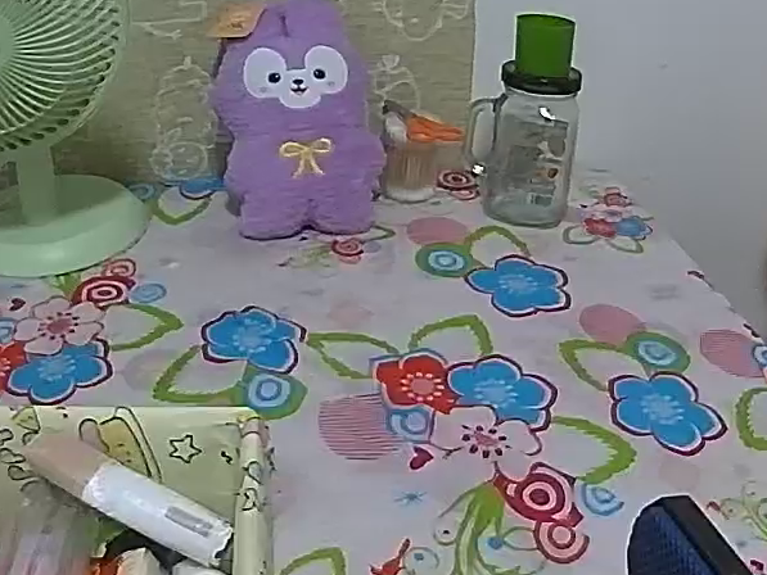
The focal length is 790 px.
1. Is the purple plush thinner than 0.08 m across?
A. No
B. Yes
A.
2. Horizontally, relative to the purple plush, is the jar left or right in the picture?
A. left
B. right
B.
